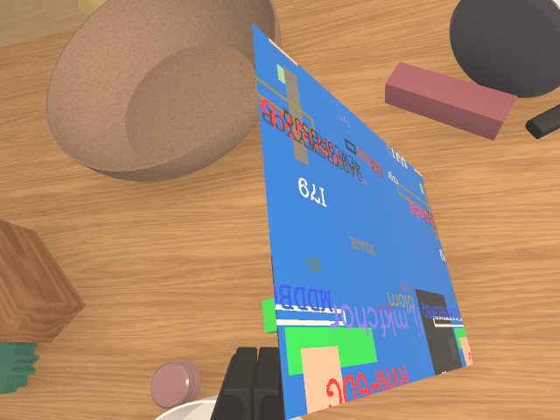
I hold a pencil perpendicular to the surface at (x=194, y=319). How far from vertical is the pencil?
about 0 deg
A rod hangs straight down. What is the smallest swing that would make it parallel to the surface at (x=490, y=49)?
about 0 deg
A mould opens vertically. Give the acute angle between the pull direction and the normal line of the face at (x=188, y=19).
about 48 deg
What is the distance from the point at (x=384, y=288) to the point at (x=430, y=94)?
about 17.4 cm
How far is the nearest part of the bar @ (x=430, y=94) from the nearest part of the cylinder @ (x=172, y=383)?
about 25.1 cm
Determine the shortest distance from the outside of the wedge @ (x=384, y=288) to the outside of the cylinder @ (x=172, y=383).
about 10.1 cm
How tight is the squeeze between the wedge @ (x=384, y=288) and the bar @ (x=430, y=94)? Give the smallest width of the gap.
about 4.7 cm
